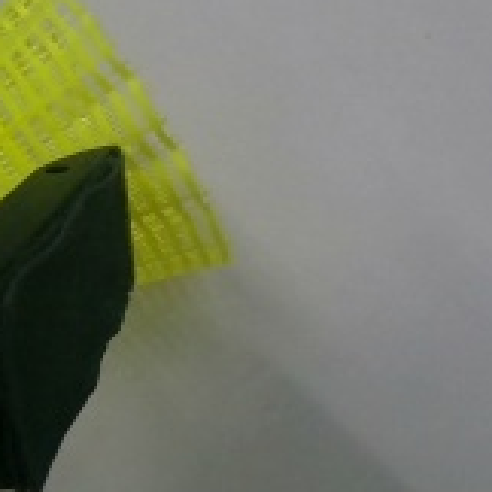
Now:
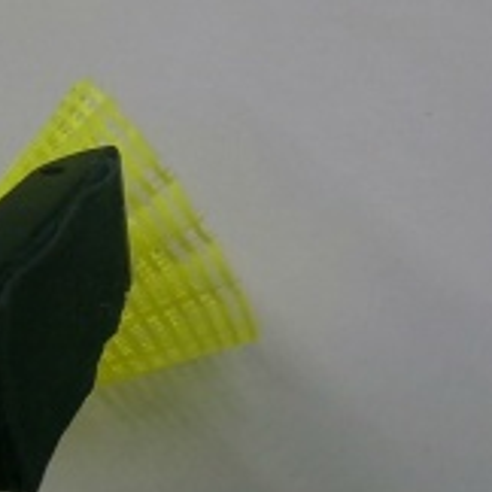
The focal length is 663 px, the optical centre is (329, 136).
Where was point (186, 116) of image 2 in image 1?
[165, 26]
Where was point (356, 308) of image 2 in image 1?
[341, 235]
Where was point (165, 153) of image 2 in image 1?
[140, 64]
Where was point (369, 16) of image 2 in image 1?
out of view
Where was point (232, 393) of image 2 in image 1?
[202, 318]
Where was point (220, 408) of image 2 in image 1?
[188, 333]
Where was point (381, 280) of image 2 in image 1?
[368, 207]
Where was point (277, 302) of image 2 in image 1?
[256, 225]
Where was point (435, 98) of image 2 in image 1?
[436, 20]
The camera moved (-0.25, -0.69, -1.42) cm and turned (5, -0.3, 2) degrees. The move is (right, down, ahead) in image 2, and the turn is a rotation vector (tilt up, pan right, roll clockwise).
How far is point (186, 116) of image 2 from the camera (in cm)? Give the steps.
Match in image 1: (165, 26)
Lens distortion: small
Without the rotation = (165, 26) rotated by (-5, 0.3, -2) degrees = (168, 90)
Shift in y = 90 - 116 = -26 px
Pixels from centre = 90 - 136 = -46 px
Depth = (focal length * move down - pixels from centre * move ahead) / shift = (663 * (-0.69) - (-46) * (-1.42)) / (-26) = (-457.47 - 65.32) / (-26) = -522.79 / (-26) = 20.1 cm
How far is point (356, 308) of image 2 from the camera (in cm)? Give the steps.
Match in image 1: (341, 235)
Lens distortion: small
Without the rotation = (341, 235) rotated by (-5, 0.3, -2) degrees = (349, 295)
Shift in y = 295 - 308 = -13 px
Pixels from centre = 295 - 136 = 159 px
Depth = (focal length * move down - pixels from centre * move ahead) / shift = (663 * (-0.69) - 159 * (-1.42)) / (-13) = (-457.47 - (-225.78)) / (-13) = -231.69 / (-13) = 17.8 cm
